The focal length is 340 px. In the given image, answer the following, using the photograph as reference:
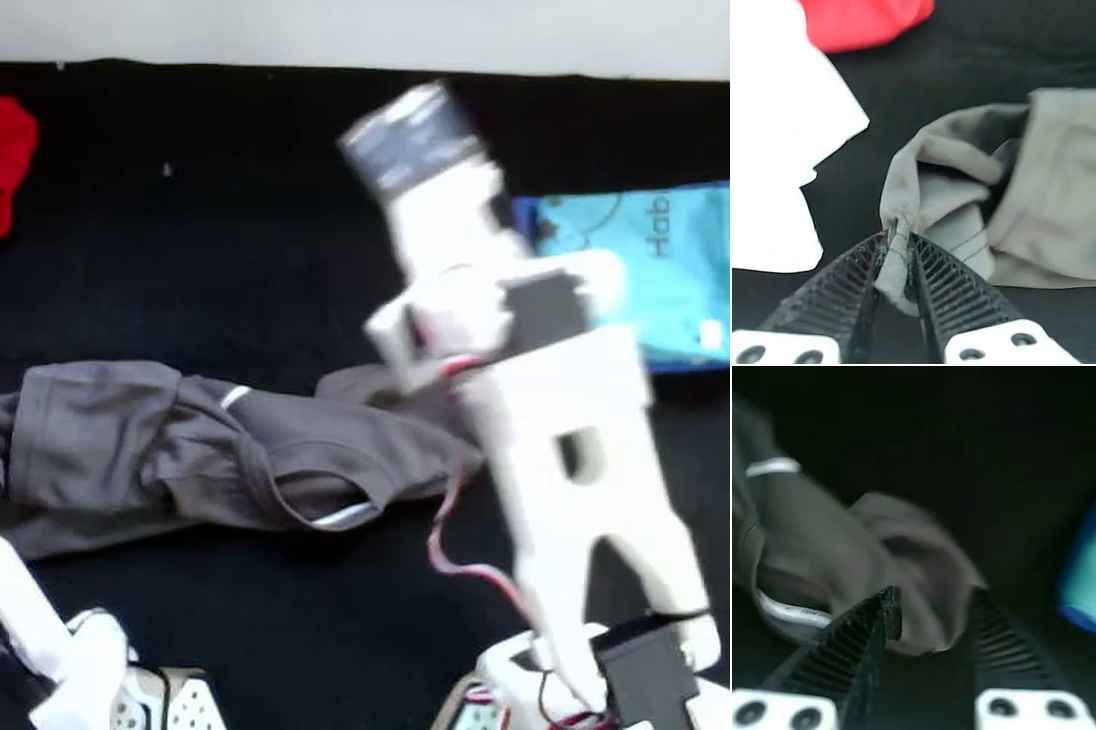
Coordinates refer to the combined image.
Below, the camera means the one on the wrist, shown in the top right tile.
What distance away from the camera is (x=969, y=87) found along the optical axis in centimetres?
19.9

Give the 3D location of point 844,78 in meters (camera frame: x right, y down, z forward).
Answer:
(-0.043, -0.064, 0.214)

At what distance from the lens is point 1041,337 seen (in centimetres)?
7.4

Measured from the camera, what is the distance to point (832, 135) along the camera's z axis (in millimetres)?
219

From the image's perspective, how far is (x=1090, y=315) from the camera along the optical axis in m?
0.197

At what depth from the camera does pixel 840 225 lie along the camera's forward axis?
23.0 centimetres

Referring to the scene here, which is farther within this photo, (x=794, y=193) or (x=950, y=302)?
(x=794, y=193)

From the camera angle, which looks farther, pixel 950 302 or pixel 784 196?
pixel 784 196

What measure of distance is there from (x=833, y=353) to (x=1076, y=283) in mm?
162

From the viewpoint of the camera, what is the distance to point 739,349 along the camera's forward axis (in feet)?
0.232

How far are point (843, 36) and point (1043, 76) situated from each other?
0.115 meters

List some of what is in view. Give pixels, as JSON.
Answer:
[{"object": "grey shirt", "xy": [1057, 197]}]

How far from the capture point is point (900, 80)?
207 mm

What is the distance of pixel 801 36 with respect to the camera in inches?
8.19

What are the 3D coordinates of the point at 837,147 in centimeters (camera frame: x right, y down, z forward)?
(-4.9, -2.2, 22.1)

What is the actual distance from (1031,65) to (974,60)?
1.27 inches

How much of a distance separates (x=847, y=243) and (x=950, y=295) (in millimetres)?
149

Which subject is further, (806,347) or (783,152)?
(783,152)
